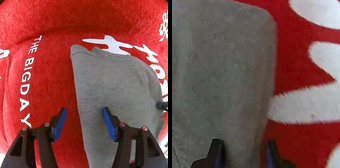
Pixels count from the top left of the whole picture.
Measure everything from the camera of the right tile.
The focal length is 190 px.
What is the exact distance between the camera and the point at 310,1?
160 mm

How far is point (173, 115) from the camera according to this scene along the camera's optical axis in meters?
0.141

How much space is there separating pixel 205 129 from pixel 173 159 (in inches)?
1.56

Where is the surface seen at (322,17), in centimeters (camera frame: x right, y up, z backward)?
(5.9, 5.9, -15.3)

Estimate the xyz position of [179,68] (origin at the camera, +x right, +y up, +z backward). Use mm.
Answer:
(-63, 13, -148)

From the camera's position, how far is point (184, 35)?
6.06 inches

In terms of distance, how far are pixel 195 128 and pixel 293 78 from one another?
0.280 ft

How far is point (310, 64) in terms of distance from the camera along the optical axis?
0.487 feet

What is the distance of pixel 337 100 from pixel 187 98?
0.115 meters

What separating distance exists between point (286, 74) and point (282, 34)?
36 mm

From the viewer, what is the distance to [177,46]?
15.4 centimetres

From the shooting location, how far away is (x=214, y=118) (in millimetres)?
134

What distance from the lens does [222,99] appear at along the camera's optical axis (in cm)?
13.5

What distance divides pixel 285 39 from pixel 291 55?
15 millimetres

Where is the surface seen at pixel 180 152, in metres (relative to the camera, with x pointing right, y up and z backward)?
(-0.058, -0.053, -0.134)

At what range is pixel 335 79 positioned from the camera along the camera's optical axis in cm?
14.1

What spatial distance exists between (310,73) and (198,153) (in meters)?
0.107

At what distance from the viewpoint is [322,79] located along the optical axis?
144 millimetres
